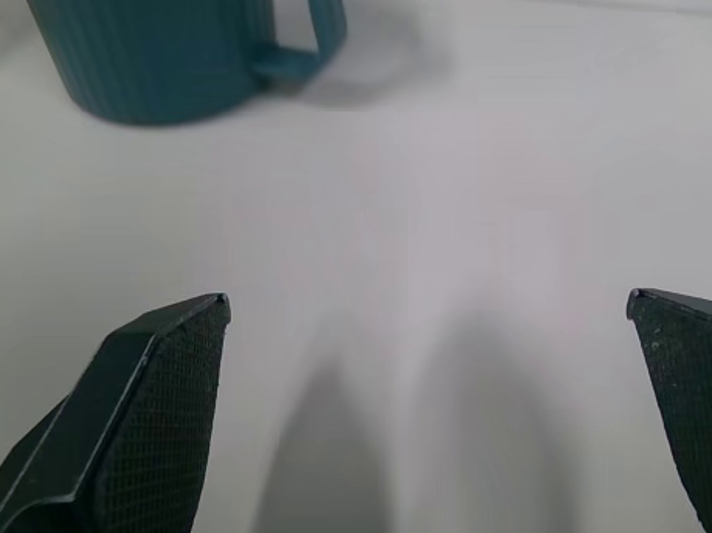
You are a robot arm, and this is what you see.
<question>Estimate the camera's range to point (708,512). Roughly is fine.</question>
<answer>3 inches.</answer>
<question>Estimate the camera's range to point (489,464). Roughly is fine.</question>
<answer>5 inches.</answer>
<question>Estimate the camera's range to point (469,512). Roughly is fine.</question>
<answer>5 inches.</answer>
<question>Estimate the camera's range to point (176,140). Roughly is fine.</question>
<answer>8 inches.</answer>
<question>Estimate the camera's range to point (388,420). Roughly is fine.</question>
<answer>5 inches.</answer>
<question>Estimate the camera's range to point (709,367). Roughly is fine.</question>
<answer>3 inches.</answer>
